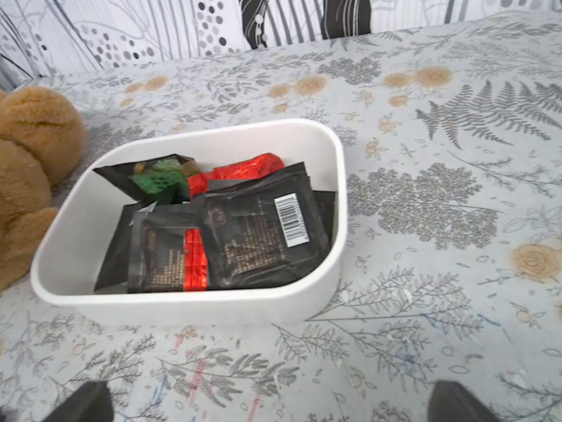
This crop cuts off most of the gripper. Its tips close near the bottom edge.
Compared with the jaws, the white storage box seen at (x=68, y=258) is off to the left.
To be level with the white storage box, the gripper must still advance 7.5 in.
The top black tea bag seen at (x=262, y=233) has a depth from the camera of 10.2 in.
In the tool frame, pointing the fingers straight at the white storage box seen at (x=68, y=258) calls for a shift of 6.9 in to the left and 3.8 in down.
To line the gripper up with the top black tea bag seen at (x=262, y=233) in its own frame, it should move 0.3 in to the left and 2.0 in down.
